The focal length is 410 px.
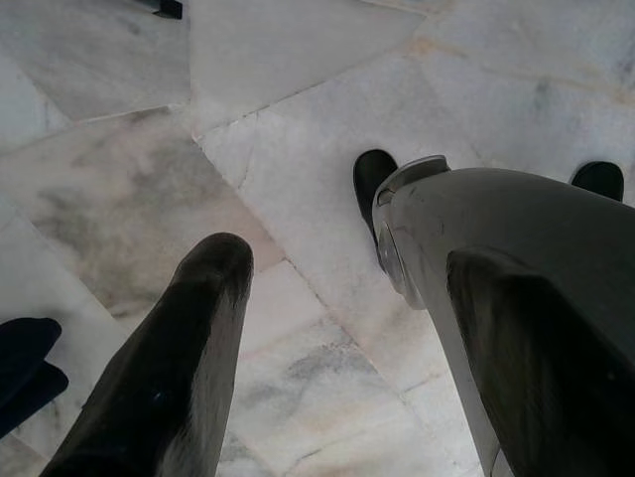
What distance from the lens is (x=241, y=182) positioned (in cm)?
61.7

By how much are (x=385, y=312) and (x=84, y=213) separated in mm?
509

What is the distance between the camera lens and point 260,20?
0.57 meters

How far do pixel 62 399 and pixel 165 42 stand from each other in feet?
2.12

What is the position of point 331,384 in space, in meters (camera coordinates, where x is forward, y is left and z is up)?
(0.678, -0.019, -0.246)

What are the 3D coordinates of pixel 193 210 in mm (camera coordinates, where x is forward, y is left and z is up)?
(630, 199, 44)

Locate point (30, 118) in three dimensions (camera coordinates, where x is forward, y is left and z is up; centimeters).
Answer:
(61.7, 44.9, 18.4)

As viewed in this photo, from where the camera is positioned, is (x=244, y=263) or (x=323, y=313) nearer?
(x=244, y=263)

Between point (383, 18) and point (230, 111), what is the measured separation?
25.4 centimetres

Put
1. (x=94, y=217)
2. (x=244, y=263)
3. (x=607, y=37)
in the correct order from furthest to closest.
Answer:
(x=94, y=217), (x=607, y=37), (x=244, y=263)

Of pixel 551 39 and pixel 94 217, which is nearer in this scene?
pixel 551 39

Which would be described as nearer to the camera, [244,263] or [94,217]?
[244,263]

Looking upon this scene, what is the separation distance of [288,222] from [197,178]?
0.506 ft

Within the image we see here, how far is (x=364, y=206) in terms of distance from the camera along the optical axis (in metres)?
0.60

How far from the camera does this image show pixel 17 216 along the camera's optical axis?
25.71 inches

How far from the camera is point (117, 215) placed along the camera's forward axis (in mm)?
639

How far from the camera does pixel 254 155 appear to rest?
60.7cm

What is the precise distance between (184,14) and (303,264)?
405 millimetres

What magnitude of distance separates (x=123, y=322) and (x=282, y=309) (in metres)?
0.28

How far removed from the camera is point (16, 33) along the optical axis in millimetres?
592

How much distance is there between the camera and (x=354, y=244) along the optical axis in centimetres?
62.6

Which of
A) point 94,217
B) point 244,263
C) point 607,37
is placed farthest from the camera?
point 94,217

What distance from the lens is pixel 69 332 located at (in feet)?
2.27
